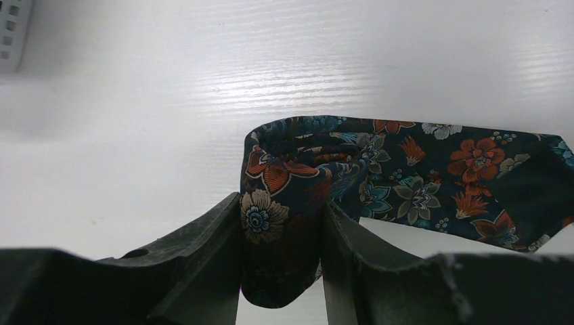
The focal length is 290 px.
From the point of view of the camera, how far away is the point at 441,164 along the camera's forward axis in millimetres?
195

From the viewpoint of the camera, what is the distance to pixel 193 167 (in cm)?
22.3

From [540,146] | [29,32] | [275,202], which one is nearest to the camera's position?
[275,202]

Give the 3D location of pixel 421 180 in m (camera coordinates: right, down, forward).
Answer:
(0.088, 0.010, 0.198)

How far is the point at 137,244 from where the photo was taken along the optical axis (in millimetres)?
237

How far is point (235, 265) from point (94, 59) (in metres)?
0.202

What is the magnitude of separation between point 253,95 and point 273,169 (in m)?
0.113

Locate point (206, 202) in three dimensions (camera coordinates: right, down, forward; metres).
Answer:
(-0.065, 0.028, 0.226)

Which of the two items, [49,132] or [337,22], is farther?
[49,132]

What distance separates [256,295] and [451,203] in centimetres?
14.7

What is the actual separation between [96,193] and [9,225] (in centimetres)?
8.8

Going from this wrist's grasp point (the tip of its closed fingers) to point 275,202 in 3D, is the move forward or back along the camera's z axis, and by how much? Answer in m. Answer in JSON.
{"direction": "back", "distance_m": 0.039}

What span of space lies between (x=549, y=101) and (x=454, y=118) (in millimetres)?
60

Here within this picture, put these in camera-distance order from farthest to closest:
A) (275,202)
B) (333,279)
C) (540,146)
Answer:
(540,146)
(275,202)
(333,279)

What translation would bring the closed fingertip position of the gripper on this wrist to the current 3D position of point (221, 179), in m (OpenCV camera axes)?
(-0.048, -0.006, 0.073)

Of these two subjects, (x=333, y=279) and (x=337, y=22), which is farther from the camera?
(x=337, y=22)

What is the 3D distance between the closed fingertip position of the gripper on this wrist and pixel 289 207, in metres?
0.038

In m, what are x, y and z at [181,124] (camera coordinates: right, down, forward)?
(-0.082, -0.031, 0.219)

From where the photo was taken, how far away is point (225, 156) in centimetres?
21.9

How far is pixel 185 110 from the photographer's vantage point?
21.7 centimetres

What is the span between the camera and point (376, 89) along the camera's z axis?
20.2cm

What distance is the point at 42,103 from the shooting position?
22.8 cm

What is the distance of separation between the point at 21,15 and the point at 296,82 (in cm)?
20.0

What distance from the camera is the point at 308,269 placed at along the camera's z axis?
0.406ft

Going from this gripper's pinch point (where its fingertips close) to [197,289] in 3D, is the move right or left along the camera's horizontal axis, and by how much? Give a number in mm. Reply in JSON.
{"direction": "left", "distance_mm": 18}

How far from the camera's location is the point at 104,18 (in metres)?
0.213

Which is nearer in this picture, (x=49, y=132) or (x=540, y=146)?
(x=540, y=146)
